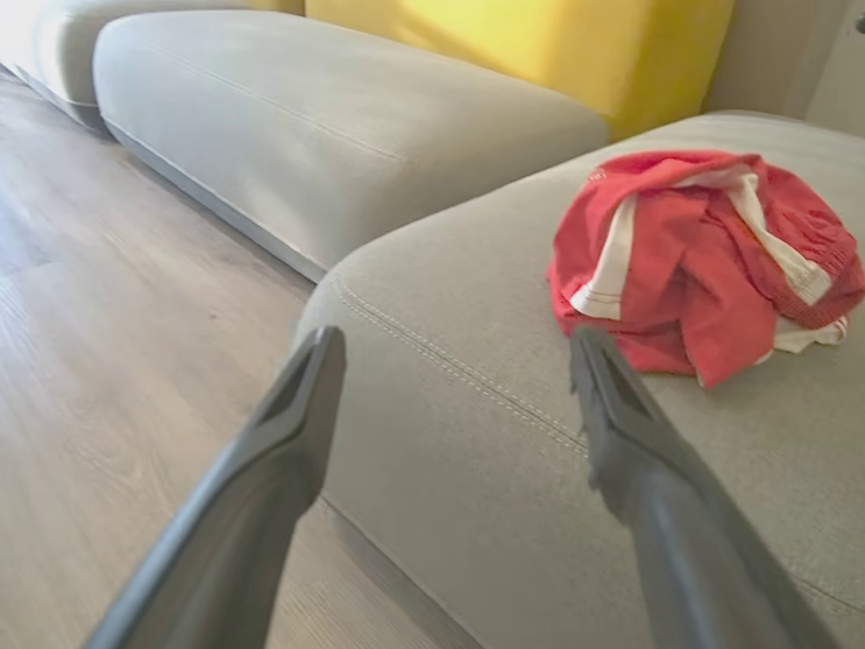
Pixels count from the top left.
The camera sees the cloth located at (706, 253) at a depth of 15 inches.
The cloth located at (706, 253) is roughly 6 inches across.
